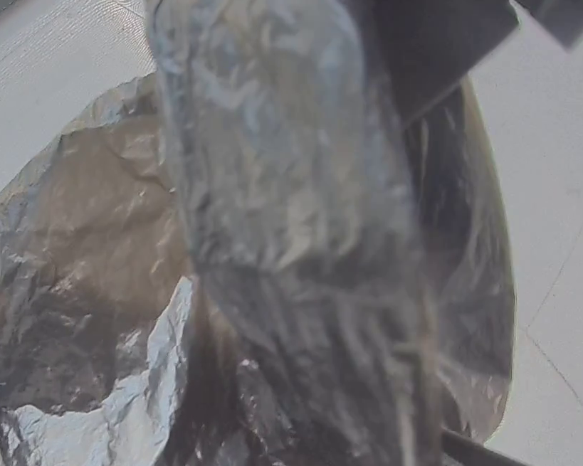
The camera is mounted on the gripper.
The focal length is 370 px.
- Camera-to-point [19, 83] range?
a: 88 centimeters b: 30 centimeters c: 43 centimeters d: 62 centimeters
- c
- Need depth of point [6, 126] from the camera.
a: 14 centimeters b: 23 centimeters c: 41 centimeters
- c
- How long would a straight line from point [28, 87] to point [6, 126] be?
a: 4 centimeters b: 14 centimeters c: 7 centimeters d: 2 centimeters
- c
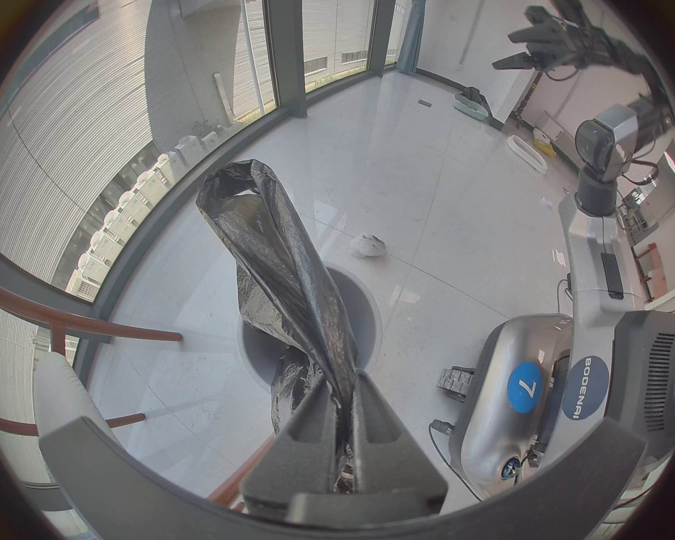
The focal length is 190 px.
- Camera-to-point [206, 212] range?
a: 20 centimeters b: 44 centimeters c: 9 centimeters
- c
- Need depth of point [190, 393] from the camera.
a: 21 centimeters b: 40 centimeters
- b
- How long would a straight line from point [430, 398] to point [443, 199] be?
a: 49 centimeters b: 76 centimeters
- b
